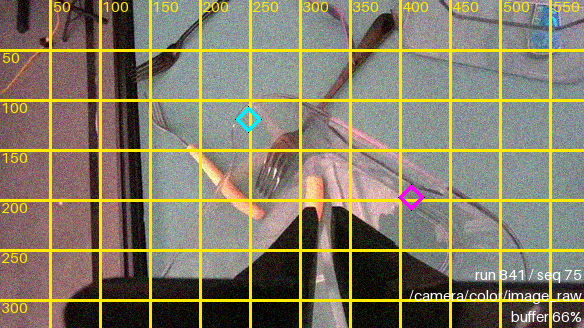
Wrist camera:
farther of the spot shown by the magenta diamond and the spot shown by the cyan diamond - The spot shown by the cyan diamond.
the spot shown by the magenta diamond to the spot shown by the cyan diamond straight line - 172 mm.
